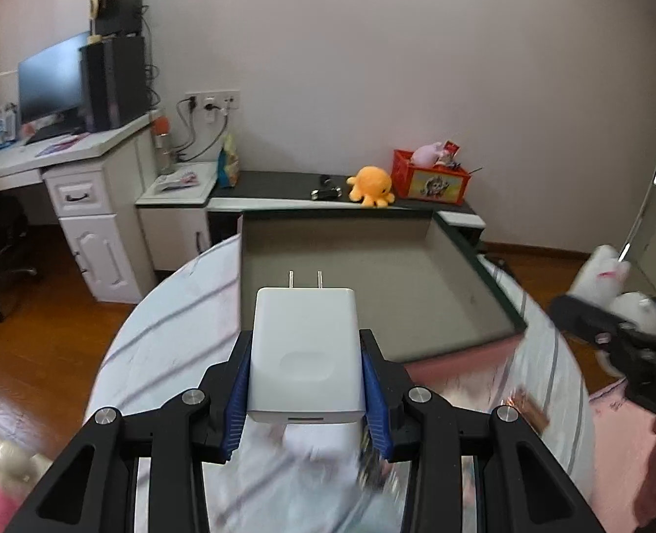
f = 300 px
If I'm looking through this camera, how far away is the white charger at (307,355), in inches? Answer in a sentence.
The white charger at (307,355) lies at roughly 3.9 in from the camera.
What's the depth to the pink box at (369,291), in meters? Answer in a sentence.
From where the picture was taken, the pink box at (369,291) is about 0.356 m away.
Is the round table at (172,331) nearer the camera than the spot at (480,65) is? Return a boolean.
true
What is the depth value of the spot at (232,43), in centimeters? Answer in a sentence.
The spot at (232,43) sits 96.6 cm from the camera.
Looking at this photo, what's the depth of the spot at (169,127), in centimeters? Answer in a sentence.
From where the picture was taken, the spot at (169,127) is about 114.7 cm away.
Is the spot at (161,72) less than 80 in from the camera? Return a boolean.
true
